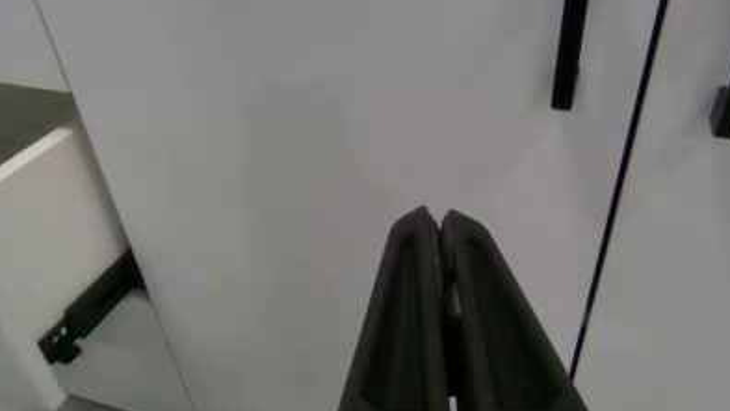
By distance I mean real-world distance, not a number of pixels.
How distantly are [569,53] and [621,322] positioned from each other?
8.45 inches

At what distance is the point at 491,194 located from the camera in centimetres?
39.4

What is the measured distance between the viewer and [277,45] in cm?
38.7

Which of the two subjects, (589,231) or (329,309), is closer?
(589,231)

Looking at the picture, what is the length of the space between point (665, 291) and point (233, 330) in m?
0.380

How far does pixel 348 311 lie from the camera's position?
50.1 centimetres

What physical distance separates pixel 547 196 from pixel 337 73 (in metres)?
0.154

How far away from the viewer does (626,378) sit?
1.468ft

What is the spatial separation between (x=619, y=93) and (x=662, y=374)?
23.0 centimetres

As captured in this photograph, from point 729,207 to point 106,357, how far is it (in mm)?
637

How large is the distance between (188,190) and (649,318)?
14.25 inches

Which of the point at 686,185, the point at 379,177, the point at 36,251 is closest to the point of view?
the point at 686,185

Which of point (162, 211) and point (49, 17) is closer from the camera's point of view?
point (49, 17)

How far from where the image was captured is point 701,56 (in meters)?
0.312

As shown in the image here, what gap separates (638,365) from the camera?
0.437 m

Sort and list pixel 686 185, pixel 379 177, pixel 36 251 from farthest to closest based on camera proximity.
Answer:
pixel 36 251 > pixel 379 177 > pixel 686 185

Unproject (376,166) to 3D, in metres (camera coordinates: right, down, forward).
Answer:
(0.007, -0.026, 0.412)

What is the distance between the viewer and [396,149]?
0.401 m

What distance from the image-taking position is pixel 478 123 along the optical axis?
0.370 metres

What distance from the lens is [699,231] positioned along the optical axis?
364 millimetres

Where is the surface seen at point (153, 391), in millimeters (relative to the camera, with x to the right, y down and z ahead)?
(-247, 217, 698)

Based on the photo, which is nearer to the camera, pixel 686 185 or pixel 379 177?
pixel 686 185

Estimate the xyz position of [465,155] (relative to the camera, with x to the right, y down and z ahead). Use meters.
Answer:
(0.063, -0.032, 0.385)
